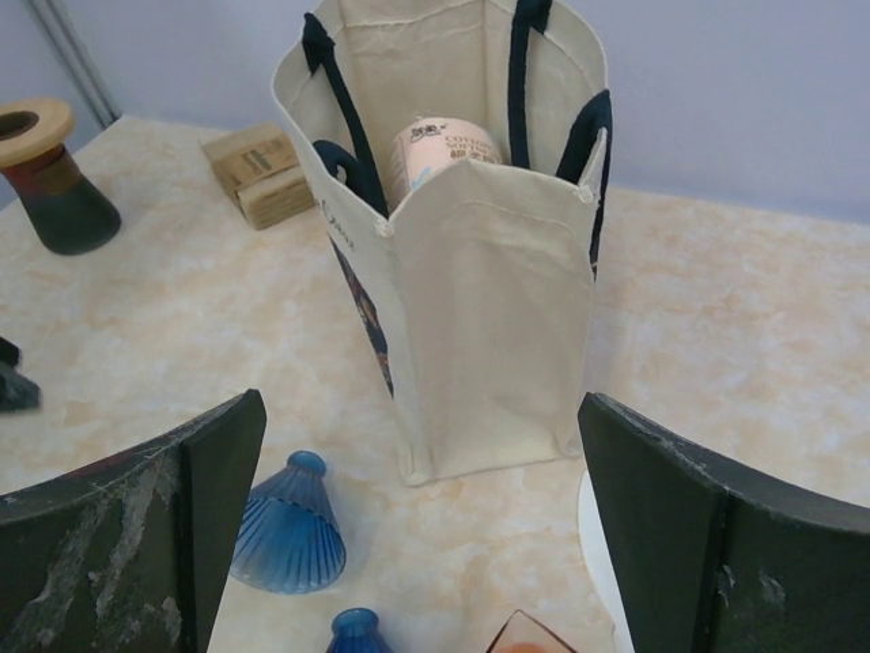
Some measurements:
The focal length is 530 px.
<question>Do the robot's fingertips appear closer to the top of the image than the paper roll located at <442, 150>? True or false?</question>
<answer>false</answer>
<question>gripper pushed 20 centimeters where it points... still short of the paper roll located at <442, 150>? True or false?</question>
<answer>true</answer>
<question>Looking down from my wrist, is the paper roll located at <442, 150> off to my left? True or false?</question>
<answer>false</answer>
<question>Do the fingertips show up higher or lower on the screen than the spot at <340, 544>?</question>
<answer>higher</answer>
